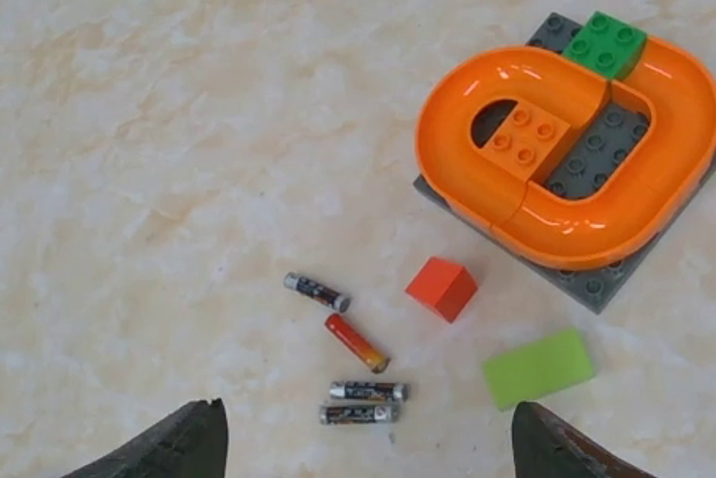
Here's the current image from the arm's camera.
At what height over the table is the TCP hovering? about 0.209 m
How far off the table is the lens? about 0.347 m
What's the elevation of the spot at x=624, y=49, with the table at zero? about 0.031 m
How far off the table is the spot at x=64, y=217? about 0.000 m
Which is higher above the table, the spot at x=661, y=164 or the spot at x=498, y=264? the spot at x=661, y=164
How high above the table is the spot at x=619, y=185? about 0.025 m
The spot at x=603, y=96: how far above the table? about 0.024 m
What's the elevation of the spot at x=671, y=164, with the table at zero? about 0.026 m
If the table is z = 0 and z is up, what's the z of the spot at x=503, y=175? about 0.028 m
